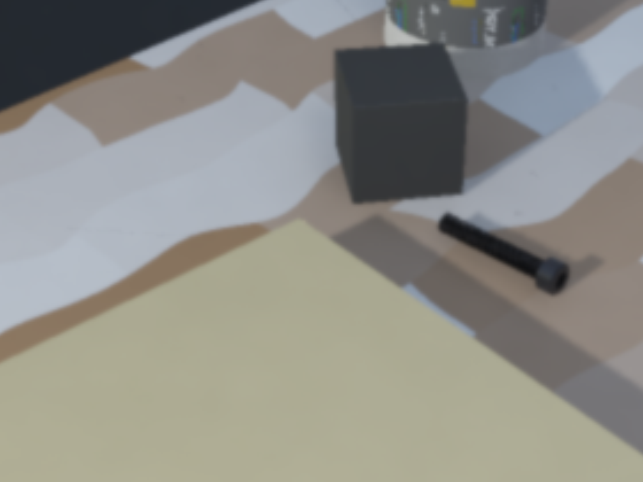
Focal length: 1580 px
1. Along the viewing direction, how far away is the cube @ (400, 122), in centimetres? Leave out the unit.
58.0
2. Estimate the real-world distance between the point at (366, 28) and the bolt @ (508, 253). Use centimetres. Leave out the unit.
18.5
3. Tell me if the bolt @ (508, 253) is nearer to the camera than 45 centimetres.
no
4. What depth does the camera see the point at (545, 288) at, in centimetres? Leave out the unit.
54.7
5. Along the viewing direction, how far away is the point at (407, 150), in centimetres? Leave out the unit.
58.7
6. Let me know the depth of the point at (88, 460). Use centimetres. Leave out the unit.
45.8
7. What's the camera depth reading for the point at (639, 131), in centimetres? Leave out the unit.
63.9
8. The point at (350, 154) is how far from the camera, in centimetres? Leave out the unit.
59.2
